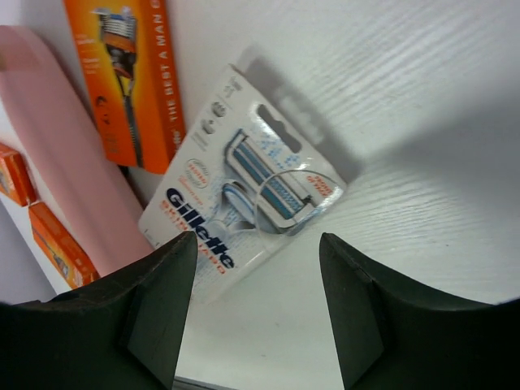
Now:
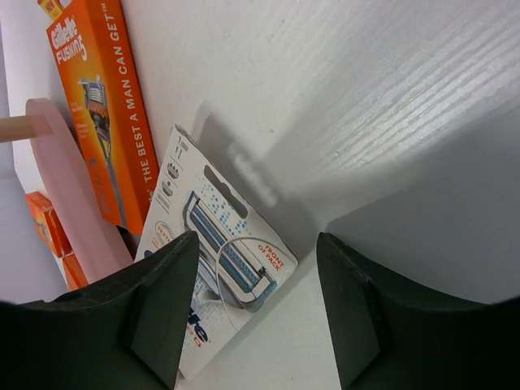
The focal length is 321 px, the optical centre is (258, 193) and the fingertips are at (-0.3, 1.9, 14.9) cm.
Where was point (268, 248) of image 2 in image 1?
[317, 179]
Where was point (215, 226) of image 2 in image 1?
[262, 161]
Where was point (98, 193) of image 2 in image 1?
[105, 133]
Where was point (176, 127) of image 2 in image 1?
[232, 66]
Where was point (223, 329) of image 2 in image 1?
[253, 255]
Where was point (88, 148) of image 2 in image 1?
[97, 85]
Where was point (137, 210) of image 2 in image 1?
[163, 149]
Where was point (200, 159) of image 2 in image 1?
[255, 98]
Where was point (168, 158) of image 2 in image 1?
[214, 97]
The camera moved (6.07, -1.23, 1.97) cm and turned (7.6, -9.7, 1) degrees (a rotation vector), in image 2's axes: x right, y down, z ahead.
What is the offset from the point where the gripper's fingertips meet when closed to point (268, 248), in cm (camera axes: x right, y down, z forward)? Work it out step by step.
Same point in image 1: (317, 179)
Lens distortion: small
With the camera's turn undone = (317, 179) rotated by (-7.6, 9.7, -1) degrees = (376, 221)
Parallax in x = 376 - 268 = 108 px
Pixels from centre = 376 - 258 = 118 px
Depth = (focal length · move right - pixels from centre · move ahead) / parallax = (321 · 6.07 - 118 · 1.97) / 108 = (1948.47 - 232.46) / 108 = 1716.01 / 108 = 15.9 cm
Right of the camera = (x - centre x) · depth / focal length = (268 - 258) · 15.9 / 321 = 0.5 cm
Down from the camera = (y - centre y) · depth / focal length = (248 - 193) · 15.9 / 321 = 2.7 cm
Offset = (right, down, depth) - fingertips = (0.5, 2.7, 15.9) - (-0.3, 1.9, 14.9) = (0.8, 0.8, 1.0) cm
Between the fingers? maybe
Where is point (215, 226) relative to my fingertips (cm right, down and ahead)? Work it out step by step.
Same point in image 1: (262, 161)
Lens distortion: small
With the camera's turn undone = (262, 161) rotated by (-7.6, 9.7, -1) degrees = (317, 203)
Parallax in x = 317 - 215 = 102 px
Pixels from centre = 317 - 258 = 59 px
Depth = (focal length · move right - pixels from centre · move ahead) / parallax = (321 · 6.07 - 59 · 1.97) / 102 = (1948.47 - 116.23) / 102 = 1832.24 / 102 = 18.0 cm
Right of the camera = (x - centre x) · depth / focal length = (215 - 258) · 18.0 / 321 = -2.4 cm
Down from the camera = (y - centre y) · depth / focal length = (226 - 193) · 18.0 / 321 = 1.9 cm
Offset = (right, down, depth) - fingertips = (-2.4, 1.9, 18.0) - (-0.3, 1.9, 14.9) = (-2.1, 0.0, 3.1) cm
Between the fingers? no
